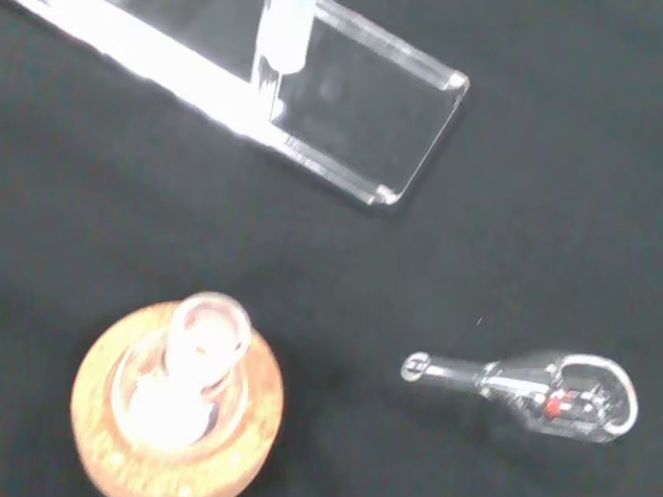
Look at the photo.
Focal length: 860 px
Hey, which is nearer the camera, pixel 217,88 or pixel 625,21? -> pixel 217,88
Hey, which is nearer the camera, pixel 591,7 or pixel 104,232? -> pixel 104,232
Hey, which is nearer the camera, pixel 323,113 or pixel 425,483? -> pixel 425,483
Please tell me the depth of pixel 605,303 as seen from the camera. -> around 426 millimeters
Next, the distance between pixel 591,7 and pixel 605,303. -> around 205 millimeters
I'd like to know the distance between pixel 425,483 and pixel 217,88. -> around 220 millimeters
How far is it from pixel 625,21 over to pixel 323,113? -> around 213 millimeters
